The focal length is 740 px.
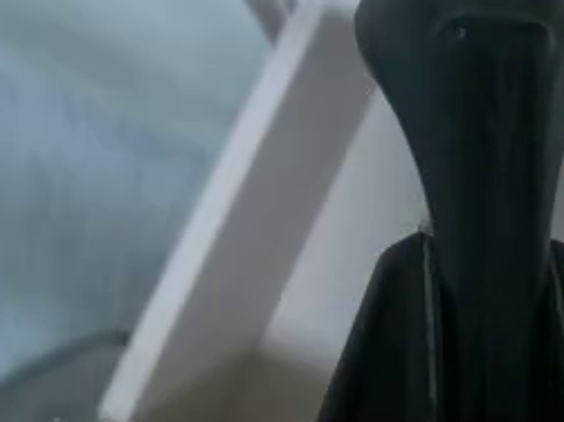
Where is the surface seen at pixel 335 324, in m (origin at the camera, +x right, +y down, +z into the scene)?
(0.040, 0.083, 0.535)

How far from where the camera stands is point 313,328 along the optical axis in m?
0.541

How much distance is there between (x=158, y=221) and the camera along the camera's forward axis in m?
1.035

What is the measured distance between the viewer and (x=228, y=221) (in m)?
0.432

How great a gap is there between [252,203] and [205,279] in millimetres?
54

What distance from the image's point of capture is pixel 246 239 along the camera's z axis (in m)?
0.461

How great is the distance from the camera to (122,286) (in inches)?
40.71

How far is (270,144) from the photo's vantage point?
17.46 inches

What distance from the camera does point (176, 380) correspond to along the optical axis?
1.479 ft

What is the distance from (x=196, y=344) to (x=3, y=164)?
771 millimetres

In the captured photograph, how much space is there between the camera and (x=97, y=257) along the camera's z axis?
1.058 meters

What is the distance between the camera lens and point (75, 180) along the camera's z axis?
1.094 m

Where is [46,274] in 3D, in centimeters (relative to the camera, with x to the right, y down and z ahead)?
(-31.3, 9.1, 108.2)

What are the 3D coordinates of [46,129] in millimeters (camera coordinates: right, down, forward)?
(-319, -111, 1125)
